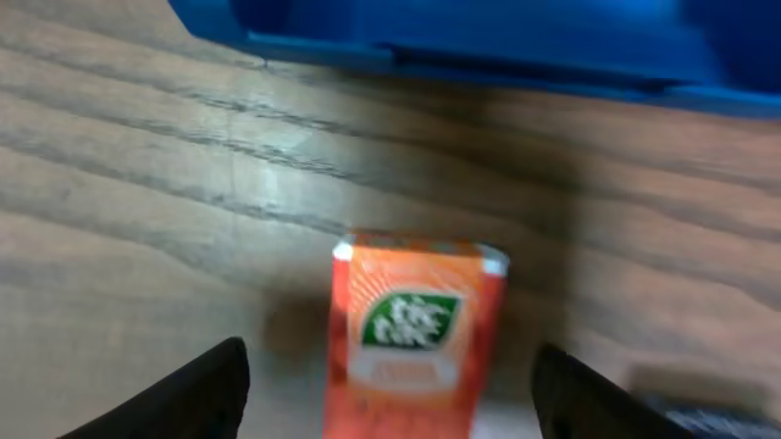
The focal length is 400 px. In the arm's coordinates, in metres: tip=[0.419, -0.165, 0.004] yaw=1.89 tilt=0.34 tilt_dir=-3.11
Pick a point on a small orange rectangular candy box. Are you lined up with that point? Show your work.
Small orange rectangular candy box: pixel (415, 335)
Where the gripper would land: (383, 367)
Error right in the image ≈ 0.007 m
Error up in the image ≈ 0.009 m
Image right, in the arm's axes = (cos(yaw), sin(yaw)) = (cos(1.89), sin(1.89)) = (-0.314, 0.949)
Image up, in the arm's axes = (-sin(yaw), cos(yaw)) = (-0.949, -0.314)
Move = error right · image right + error up · image up = 0.007 · (-0.314, 0.949) + 0.009 · (-0.949, -0.314) = (-0.011, 0.004) m
Goal = tip + move = (0.419, -0.165) + (-0.011, 0.004) = (0.408, -0.161) m
Length of the move = √((-0.011)² + 0.004²) = 0.012 m
Lined up (within 0.02 m)? 0.012 < 0.02, so yes
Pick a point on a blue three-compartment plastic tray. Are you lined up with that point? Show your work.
Blue three-compartment plastic tray: pixel (489, 35)
Where the gripper would land: (383, 367)
Error right in the image ≈ 0.025 m
Error up in the image ≈ 0.079 m
Image right, in the arm's axes = (cos(yaw), sin(yaw)) = (cos(1.89), sin(1.89)) = (-0.314, 0.949)
Image up, in the arm's axes = (-sin(yaw), cos(yaw)) = (-0.949, -0.314)
Move = error right · image right + error up · image up = 0.025 · (-0.314, 0.949) + 0.079 · (-0.949, -0.314) = (-0.083, -0.001) m
Goal = tip + move = (0.419, -0.165) + (-0.083, -0.001) = (0.336, -0.166) m
Length of the move = √((-0.083)² + (-0.001)²) = 0.083 m
Lined up (within 0.02 m)? 0.083 ≥ 0.02, so no
